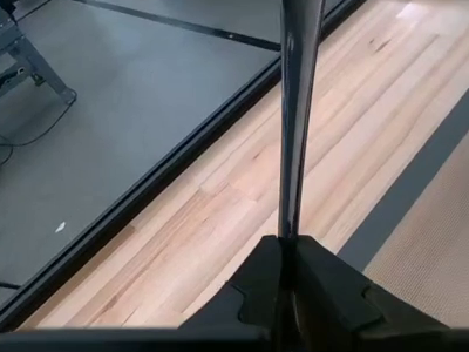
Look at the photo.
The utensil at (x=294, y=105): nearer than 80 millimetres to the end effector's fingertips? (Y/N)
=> Y
